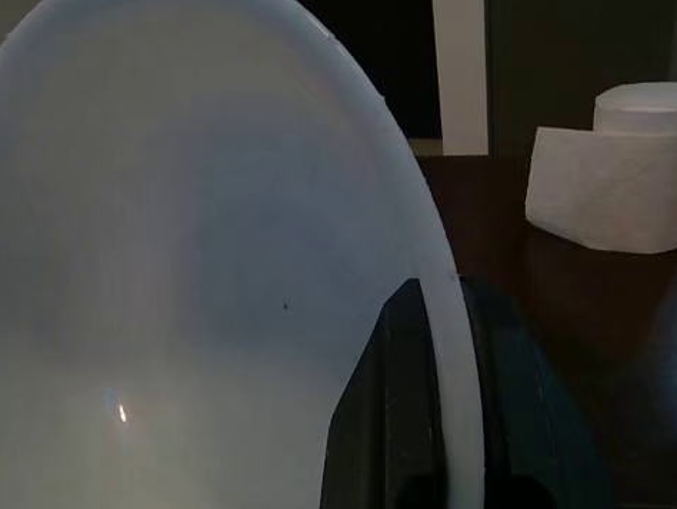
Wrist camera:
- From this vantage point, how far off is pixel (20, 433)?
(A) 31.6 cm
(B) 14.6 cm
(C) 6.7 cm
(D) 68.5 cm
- B
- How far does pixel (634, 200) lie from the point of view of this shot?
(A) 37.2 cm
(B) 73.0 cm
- A
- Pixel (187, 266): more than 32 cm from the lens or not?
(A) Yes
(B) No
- B
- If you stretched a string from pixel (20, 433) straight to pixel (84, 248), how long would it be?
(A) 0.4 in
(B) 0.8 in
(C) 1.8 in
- C
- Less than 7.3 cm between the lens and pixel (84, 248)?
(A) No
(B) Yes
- A
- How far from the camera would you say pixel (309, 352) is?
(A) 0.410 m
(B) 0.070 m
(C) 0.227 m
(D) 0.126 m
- D
